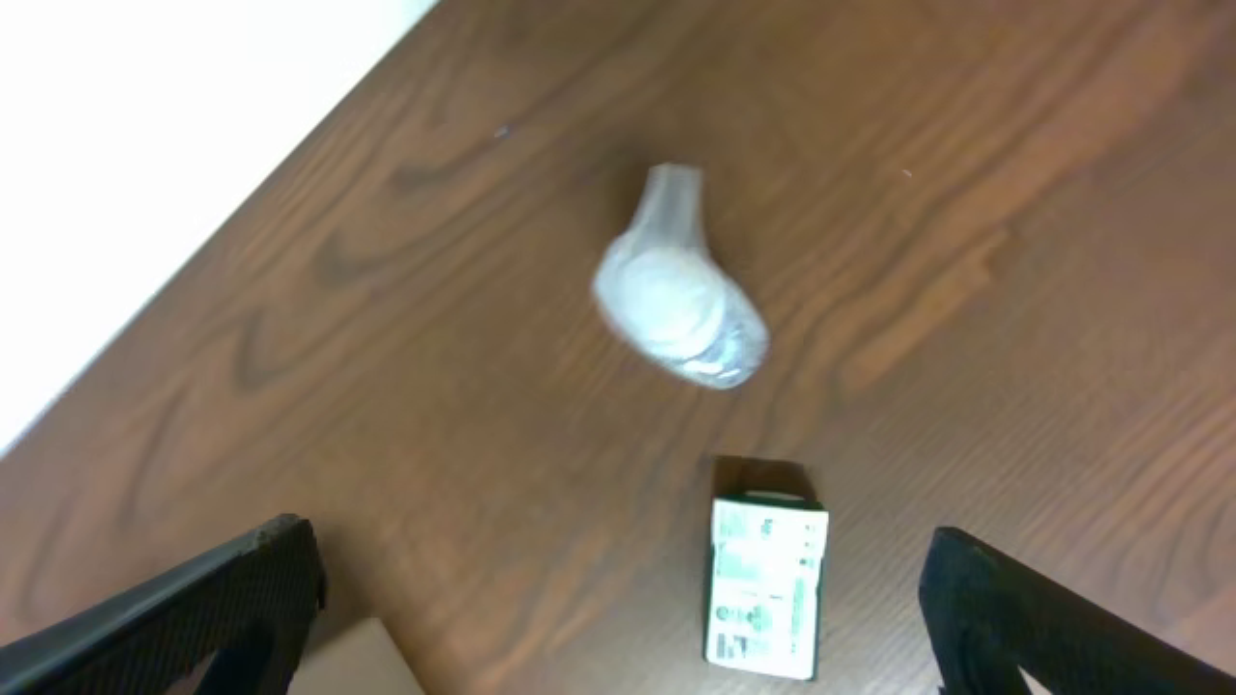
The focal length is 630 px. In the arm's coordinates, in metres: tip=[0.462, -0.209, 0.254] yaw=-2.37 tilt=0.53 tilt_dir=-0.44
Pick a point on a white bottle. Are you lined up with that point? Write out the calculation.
White bottle: pixel (676, 307)
Where the gripper would land: (709, 437)
Offset right in the picture ≈ -0.003 m
Offset up in the picture ≈ 0.056 m
Picture right, in the arm's axes = (cos(yaw), sin(yaw)) = (cos(-2.37), sin(-2.37)) = (-0.717, -0.697)
Picture up, in the arm's axes = (-sin(yaw), cos(yaw)) = (0.697, -0.717)
Move = offset right × picture right + offset up × picture up = -0.003 × (-0.717, -0.697) + 0.056 × (0.697, -0.717) = (0.041, -0.038) m
Target = tip + move = (0.462, -0.209) + (0.041, -0.038) = (0.503, -0.247) m
Length of the move = √(0.041² + (-0.038)²) = 0.056 m
Lined up (within 0.02 m)? 0.056 ≥ 0.02, so no
